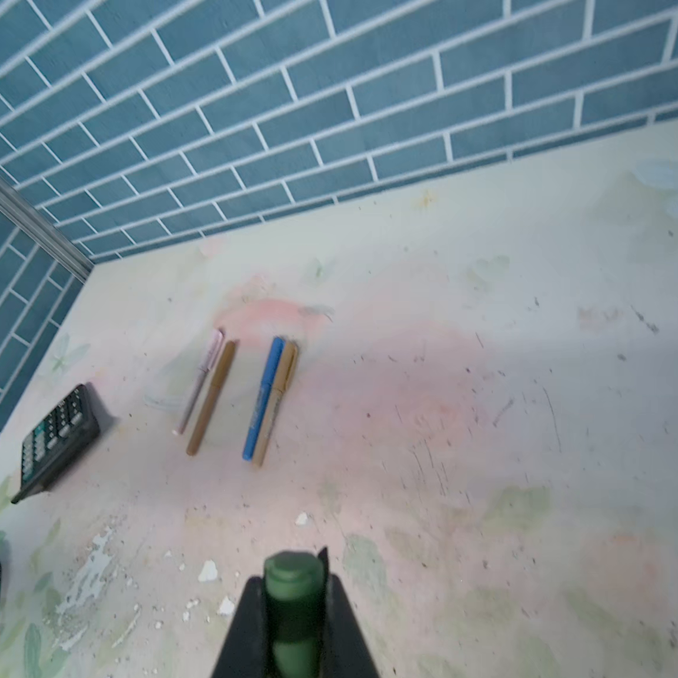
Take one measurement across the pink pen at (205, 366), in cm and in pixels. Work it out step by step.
True size: about 13.9 cm
Edges: (177, 435), (221, 329)
Size in the image = sqrt((221 - 177)^2 + (435 - 329)^2) = 115 px
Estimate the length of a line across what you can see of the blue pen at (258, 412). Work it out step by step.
True size: about 13.6 cm
Edges: (245, 460), (279, 337)
Size in the image = sqrt((279 - 245)^2 + (460 - 337)^2) = 128 px
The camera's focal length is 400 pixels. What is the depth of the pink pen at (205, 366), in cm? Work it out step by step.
Distance from the camera = focal length * true size / size in the image = 400 * 13.9 / 115 = 48.3 cm
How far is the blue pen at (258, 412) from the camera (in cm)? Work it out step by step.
Distance from the camera = focal length * true size / size in the image = 400 * 13.6 / 128 = 42.5 cm
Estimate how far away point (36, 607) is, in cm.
43.7
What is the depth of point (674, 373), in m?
0.29
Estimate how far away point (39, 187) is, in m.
0.69
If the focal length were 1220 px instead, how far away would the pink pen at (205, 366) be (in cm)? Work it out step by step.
Distance from the camera = focal length * true size / size in the image = 1220 * 13.9 / 115 = 147.5 cm
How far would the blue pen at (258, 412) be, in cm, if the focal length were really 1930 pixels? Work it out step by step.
Distance from the camera = focal length * true size / size in the image = 1930 * 13.6 / 128 = 205.1 cm
